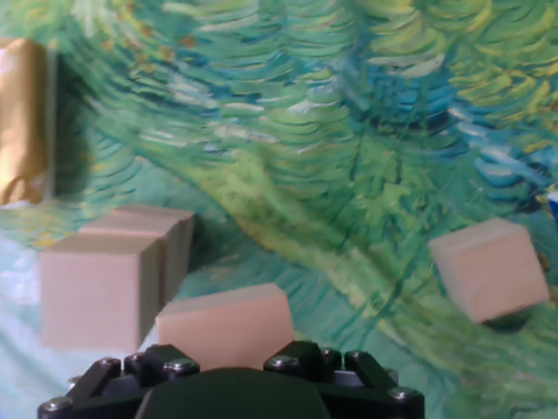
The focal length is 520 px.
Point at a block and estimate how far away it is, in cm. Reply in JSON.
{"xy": [491, 272], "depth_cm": 40.3}
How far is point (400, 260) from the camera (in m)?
0.461
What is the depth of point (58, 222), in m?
0.481
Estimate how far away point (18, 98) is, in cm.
41.5
